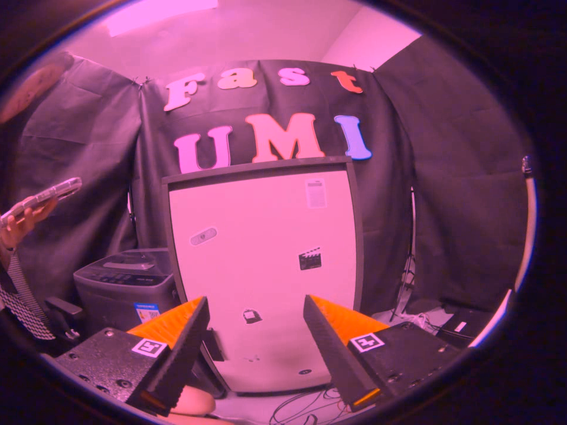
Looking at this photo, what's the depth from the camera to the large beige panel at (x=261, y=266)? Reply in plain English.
Around 9.4 in.
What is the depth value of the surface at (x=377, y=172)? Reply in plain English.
The depth is 31.9 in.
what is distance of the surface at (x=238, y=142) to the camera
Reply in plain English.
Depth: 29.3 in.
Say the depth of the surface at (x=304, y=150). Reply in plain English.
About 30.0 in from the camera.
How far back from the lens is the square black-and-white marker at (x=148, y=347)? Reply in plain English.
I'd estimate 2.0 in.
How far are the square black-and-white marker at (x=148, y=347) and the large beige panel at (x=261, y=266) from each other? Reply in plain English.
7.5 in
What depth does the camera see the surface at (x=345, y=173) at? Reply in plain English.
10.5 in or so.
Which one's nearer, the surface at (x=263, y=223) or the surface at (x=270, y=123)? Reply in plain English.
The surface at (x=263, y=223) is closest.
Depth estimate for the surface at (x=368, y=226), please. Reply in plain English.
Roughly 31.5 in.
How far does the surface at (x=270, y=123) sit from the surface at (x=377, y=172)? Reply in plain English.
Roughly 21.3 in in a straight line.
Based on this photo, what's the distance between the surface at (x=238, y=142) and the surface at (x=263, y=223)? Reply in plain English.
Around 24.8 in.
